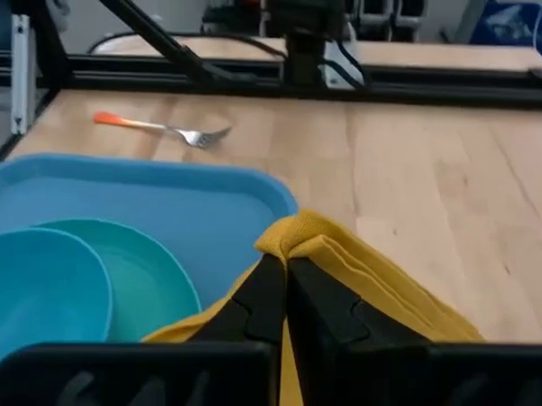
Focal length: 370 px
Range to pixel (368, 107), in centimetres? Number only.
51.4
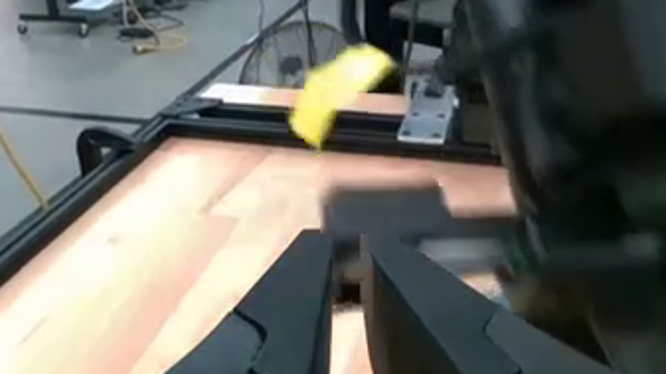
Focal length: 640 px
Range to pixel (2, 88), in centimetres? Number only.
340.5
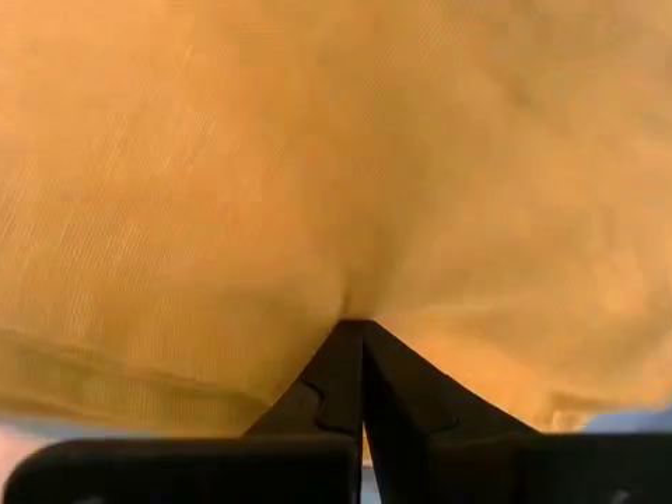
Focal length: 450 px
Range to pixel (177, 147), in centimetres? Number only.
9.1
